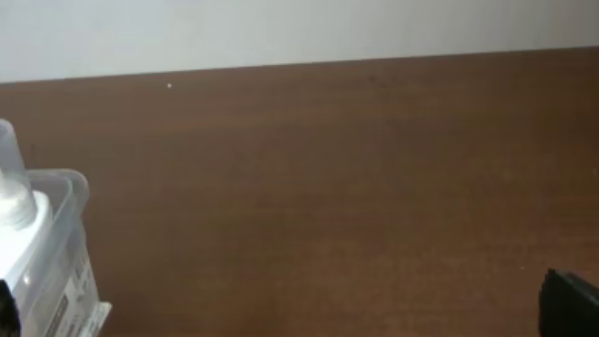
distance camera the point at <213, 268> It's 0.339 m away.
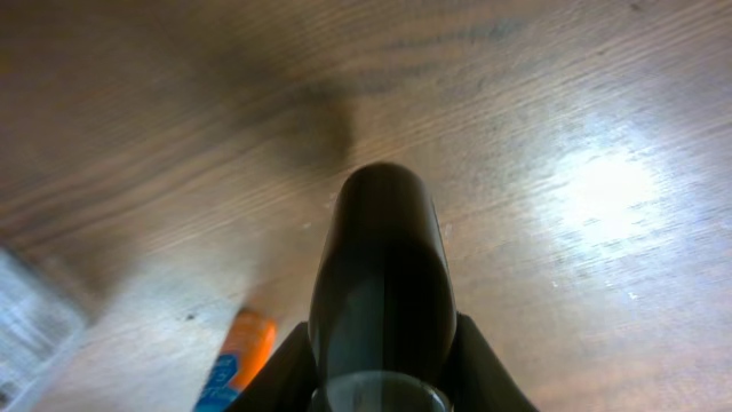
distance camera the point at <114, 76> It's 0.161 m away.
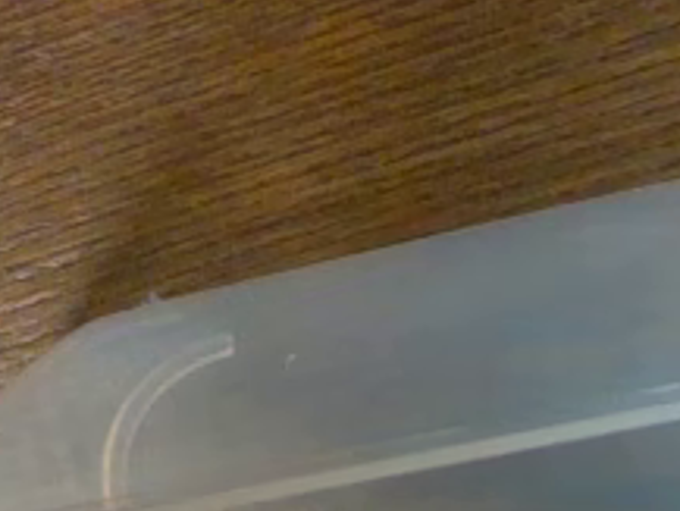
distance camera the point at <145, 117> It's 0.122 m away.
